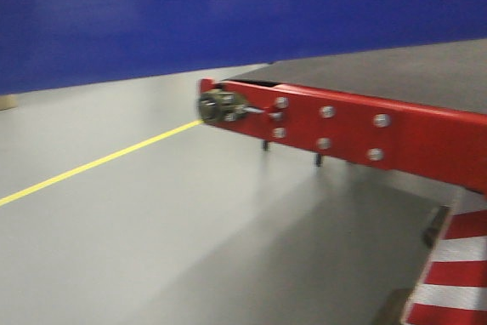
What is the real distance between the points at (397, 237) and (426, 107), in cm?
113.3
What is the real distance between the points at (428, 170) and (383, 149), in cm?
7.0
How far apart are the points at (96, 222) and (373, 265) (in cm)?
111.4
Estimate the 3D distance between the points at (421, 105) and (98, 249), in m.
1.303
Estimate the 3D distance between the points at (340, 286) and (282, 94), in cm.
88.5
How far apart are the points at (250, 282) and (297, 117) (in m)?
0.833
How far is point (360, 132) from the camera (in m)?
0.661
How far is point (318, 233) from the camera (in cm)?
167.2
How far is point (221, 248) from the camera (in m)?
1.608
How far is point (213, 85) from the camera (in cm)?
84.1
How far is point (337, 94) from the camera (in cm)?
69.7
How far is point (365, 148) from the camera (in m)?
0.666
